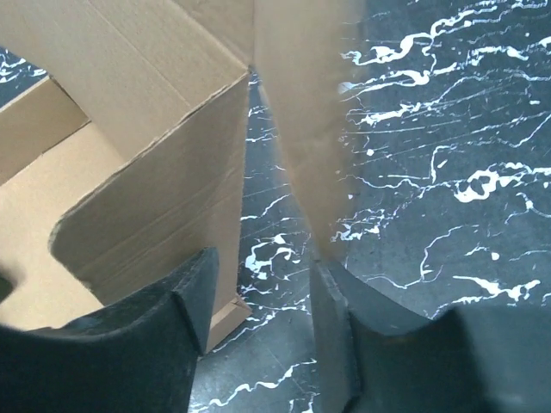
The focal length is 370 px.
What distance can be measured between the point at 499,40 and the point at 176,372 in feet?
1.449

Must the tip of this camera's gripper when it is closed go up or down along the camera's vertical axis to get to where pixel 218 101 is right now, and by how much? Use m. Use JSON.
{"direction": "up", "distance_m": 0.051}

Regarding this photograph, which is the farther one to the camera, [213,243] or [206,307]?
[213,243]

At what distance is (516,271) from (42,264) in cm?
40.0

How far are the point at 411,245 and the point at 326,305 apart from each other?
0.226 metres

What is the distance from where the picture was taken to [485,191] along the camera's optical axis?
0.320m

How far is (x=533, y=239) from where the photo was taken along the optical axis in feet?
0.983

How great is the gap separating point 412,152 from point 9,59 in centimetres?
47.1

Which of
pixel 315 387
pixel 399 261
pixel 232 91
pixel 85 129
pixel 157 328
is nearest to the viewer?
pixel 157 328

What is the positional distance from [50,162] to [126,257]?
0.303m

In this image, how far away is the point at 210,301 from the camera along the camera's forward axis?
140 mm

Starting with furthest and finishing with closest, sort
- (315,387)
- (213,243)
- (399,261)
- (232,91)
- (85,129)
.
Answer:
(85,129)
(399,261)
(315,387)
(213,243)
(232,91)

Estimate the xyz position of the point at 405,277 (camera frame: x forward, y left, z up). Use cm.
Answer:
(29.9, -10.5, -5.7)

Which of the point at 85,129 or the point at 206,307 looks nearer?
the point at 206,307

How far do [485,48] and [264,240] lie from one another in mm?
301

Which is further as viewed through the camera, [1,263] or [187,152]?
[1,263]

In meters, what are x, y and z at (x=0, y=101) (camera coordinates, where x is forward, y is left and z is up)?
(0.419, 0.308, 0.117)

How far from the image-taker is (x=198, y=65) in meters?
0.135

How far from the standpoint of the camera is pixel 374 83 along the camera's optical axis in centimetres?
37.6

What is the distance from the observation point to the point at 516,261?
294mm

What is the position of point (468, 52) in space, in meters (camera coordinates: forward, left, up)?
(0.380, -0.199, 0.159)

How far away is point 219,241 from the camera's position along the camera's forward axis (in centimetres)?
16.4

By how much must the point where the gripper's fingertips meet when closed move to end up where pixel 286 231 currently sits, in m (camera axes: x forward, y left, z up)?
(0.175, -0.015, -0.003)

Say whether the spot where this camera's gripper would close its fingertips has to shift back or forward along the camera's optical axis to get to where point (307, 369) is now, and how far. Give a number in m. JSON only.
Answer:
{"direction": "forward", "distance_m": 0.130}

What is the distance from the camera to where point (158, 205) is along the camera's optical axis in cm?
12.2

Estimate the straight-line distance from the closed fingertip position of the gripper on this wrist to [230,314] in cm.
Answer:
13.7

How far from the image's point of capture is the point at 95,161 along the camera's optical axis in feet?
1.191
